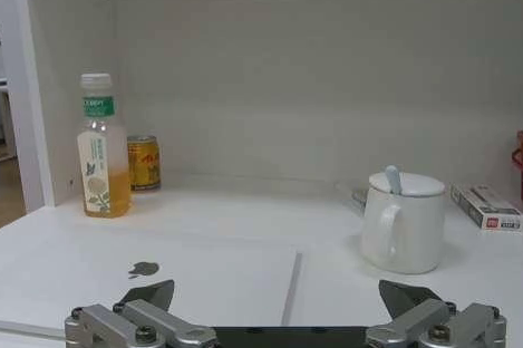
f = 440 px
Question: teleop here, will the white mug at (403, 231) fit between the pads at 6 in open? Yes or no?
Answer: Yes

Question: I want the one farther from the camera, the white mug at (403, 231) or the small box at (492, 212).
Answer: The small box

